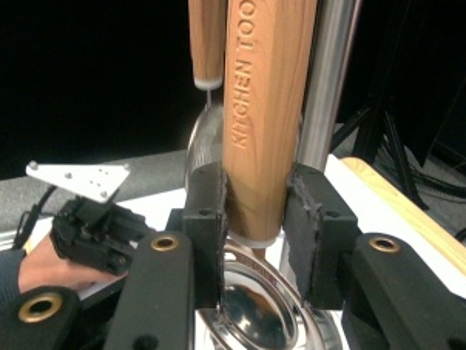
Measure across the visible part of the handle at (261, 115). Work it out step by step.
Physical span ≈ 2.0 cm
Edge pixels: (223, 114), (299, 117)
Apparent span = sqrt((299 - 223)^2 + (117 - 114)^2) = 76 px
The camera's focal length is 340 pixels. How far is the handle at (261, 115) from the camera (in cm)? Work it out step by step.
Depth = focal length * physical span / apparent span = 340 * 2.0 / 76 = 8.9 cm
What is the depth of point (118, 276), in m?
0.327
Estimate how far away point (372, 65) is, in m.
1.469
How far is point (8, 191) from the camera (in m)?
1.436
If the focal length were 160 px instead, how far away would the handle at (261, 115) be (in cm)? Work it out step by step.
Depth = focal length * physical span / apparent span = 160 * 2.0 / 76 = 4.2 cm
